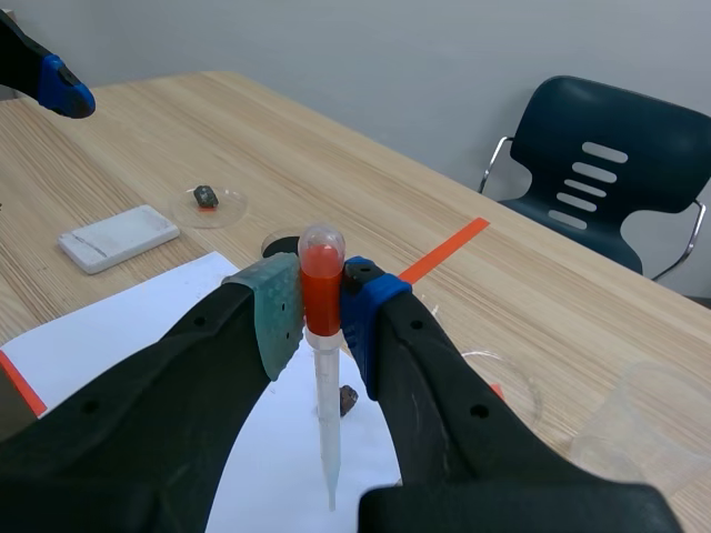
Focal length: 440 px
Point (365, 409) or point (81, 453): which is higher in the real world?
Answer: point (81, 453)
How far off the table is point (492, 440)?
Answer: 26.9 cm
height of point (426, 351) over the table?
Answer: 26.2 cm
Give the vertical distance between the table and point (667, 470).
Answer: 6.8 cm
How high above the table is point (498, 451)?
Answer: 26.9 cm
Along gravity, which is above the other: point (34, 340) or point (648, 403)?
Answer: point (648, 403)
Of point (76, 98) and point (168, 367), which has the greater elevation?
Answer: point (168, 367)
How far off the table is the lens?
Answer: 32.1 cm
